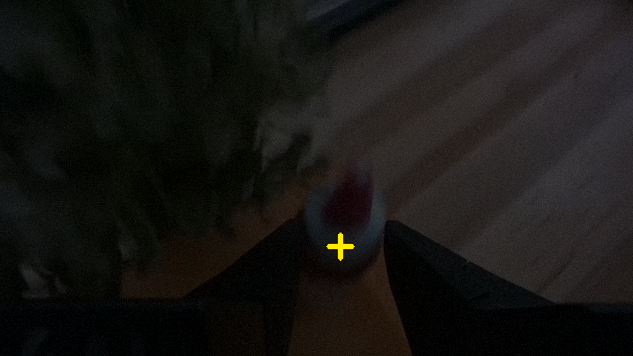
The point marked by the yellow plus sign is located 1 centimetre from the end effector's fingertips.
